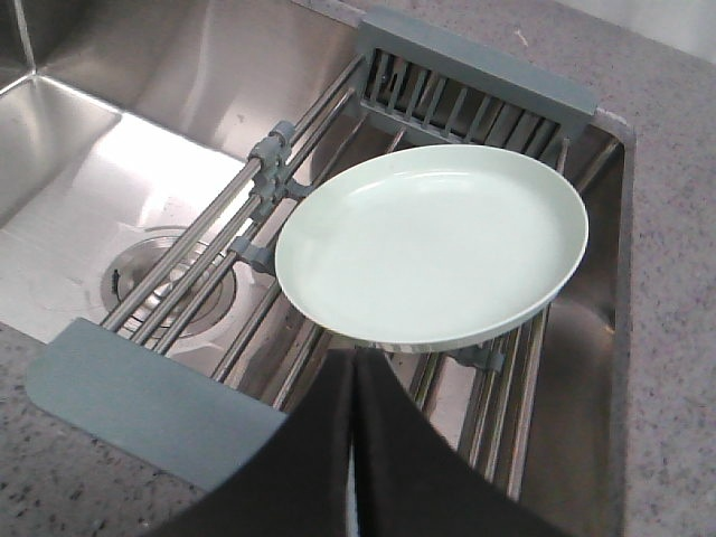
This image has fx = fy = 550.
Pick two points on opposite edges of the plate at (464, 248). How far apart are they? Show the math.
Physical size ≈ 17.2 cm
Opposite edges: (276, 248), (584, 248)
Size in the image = 584 − 276 = 308 px
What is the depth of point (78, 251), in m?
0.478
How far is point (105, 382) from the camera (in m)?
0.206
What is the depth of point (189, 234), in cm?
28.4
